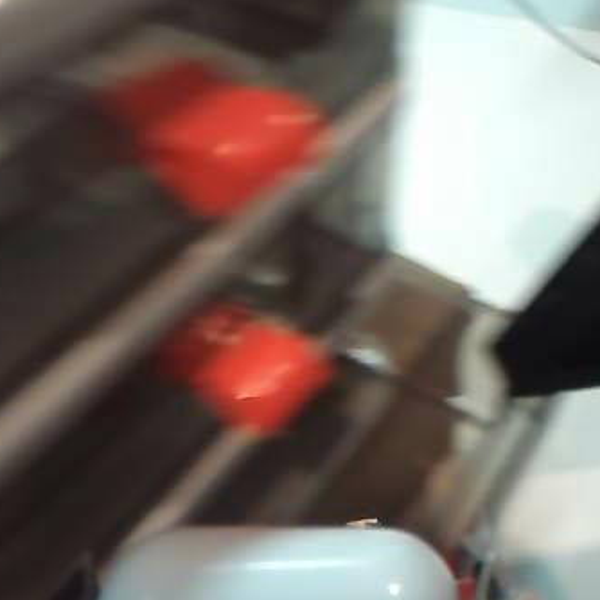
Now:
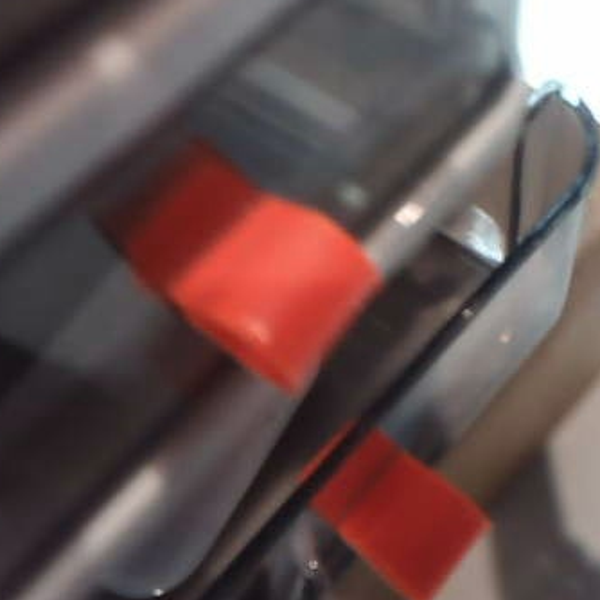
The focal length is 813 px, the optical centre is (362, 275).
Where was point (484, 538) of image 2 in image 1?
hidden
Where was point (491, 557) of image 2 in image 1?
hidden
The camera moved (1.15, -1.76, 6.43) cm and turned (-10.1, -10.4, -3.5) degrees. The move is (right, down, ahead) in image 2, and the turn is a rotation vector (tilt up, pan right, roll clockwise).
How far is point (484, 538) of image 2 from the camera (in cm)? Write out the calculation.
Same point in image 1: hidden, so can't triangulate
Estimated depth ≈ 23.4 cm
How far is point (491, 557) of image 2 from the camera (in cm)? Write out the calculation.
Same point in image 1: hidden, so can't triangulate
Estimated depth ≈ 23.0 cm
